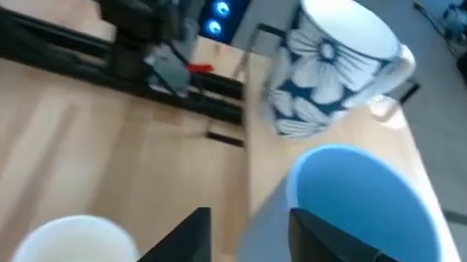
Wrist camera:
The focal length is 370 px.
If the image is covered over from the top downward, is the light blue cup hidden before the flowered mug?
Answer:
No
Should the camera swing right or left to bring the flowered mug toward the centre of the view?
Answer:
Right
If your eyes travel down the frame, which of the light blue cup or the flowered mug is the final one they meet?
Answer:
The light blue cup
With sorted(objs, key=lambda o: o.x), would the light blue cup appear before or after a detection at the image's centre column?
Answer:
After
